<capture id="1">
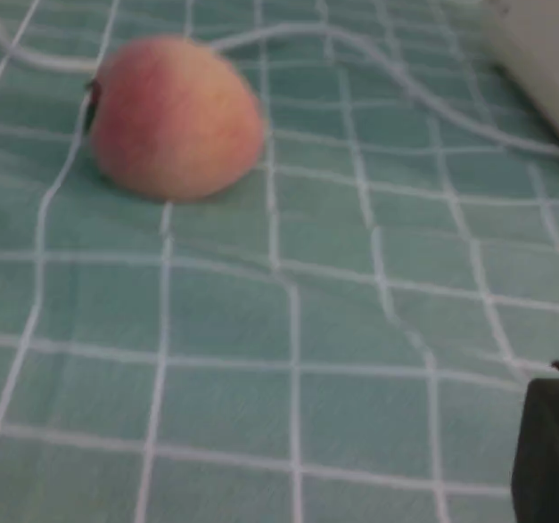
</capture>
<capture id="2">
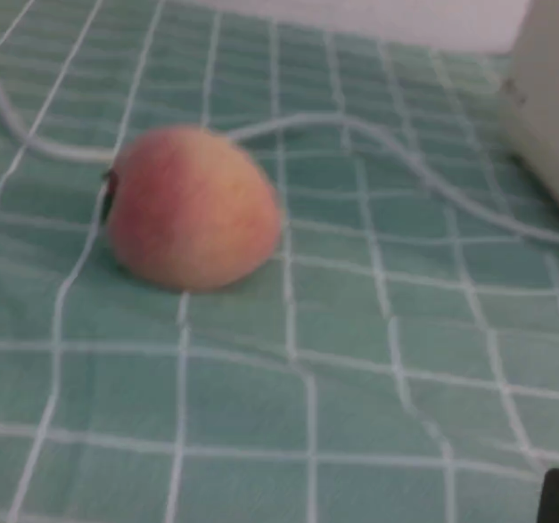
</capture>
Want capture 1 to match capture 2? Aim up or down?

Up

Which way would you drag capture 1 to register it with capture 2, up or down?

Down

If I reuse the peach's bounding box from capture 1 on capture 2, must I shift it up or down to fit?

Down

